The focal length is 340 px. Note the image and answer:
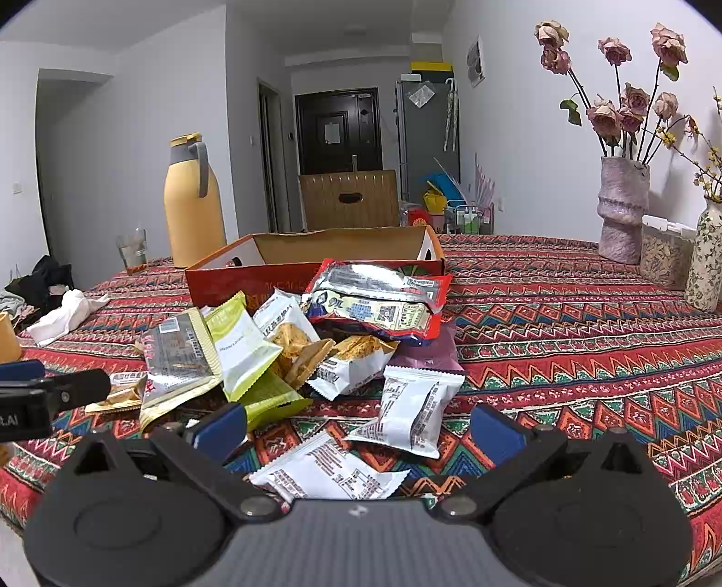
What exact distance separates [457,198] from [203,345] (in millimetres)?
2665

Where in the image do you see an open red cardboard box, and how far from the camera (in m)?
(285, 275), 0.390 m

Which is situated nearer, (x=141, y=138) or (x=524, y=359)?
(x=524, y=359)

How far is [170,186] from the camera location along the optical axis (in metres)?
0.664

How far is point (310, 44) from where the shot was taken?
11.843 feet

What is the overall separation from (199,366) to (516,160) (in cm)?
177.2

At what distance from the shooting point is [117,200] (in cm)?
276.1

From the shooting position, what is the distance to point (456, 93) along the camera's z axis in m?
2.673

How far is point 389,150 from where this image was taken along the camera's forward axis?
4.574 m

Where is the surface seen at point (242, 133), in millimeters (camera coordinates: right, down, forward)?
(-1102, -1533, 2863)

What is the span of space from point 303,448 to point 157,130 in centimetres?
339.2

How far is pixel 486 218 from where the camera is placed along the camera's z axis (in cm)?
207.5

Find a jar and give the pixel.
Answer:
(665, 257)

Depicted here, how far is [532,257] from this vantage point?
633mm

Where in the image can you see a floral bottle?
[706,259]

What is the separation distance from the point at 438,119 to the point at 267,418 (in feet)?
10.479

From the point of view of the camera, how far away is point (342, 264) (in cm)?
35.3

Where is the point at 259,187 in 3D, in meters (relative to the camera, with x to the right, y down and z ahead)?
(-1.052, -1.129, 3.386)

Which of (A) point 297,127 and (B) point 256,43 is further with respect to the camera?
(A) point 297,127

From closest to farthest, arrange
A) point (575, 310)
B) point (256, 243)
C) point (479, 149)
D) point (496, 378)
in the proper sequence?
point (496, 378)
point (575, 310)
point (256, 243)
point (479, 149)
